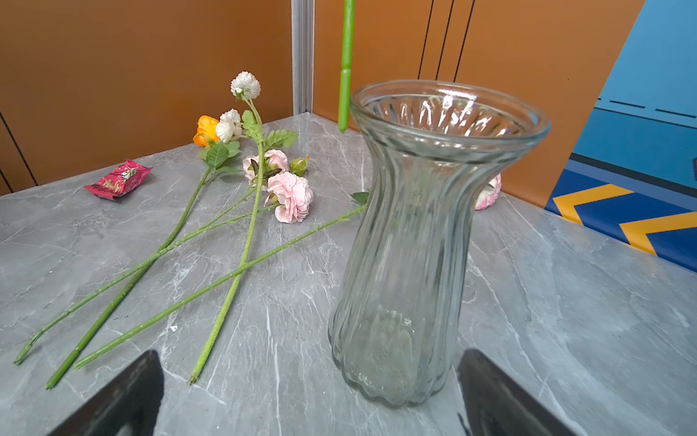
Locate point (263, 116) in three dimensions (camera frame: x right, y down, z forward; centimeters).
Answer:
(-23.6, -26.1, 78.1)

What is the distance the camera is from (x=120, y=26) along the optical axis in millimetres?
471

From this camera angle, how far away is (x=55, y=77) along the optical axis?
0.436 metres

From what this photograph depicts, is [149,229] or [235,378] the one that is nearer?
[235,378]

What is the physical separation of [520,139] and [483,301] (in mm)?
256

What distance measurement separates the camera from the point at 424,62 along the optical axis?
585mm

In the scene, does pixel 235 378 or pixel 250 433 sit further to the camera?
pixel 235 378

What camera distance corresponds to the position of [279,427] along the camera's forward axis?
234 mm

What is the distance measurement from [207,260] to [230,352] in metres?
0.123

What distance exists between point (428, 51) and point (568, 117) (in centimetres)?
25.1

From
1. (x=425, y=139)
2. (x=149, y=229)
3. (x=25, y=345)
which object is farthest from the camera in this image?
(x=149, y=229)

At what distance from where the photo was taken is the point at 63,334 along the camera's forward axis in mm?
261

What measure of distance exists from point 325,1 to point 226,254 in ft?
2.032

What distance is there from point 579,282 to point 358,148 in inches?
15.91

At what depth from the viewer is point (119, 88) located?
51.1cm

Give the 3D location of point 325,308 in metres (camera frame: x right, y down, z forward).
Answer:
(-0.027, 0.087, 0.321)

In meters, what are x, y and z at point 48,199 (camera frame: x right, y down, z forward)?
(-0.465, -0.025, 0.406)

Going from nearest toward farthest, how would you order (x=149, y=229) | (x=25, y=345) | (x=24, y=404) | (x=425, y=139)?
1. (x=425, y=139)
2. (x=24, y=404)
3. (x=25, y=345)
4. (x=149, y=229)

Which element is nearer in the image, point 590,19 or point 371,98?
point 371,98

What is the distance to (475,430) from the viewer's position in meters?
0.097

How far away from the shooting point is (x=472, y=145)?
0.423 feet

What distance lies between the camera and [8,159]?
43.8 cm

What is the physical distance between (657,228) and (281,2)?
0.794 m
